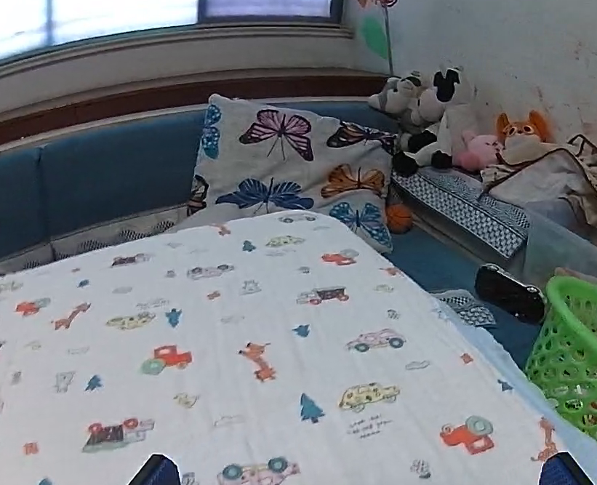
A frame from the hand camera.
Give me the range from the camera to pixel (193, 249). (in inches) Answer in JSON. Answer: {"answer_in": 22.0}
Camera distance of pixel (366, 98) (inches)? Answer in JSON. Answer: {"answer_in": 64.6}
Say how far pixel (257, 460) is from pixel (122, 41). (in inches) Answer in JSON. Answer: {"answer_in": 74.3}
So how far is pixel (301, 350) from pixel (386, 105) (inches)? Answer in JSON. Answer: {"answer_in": 48.9}
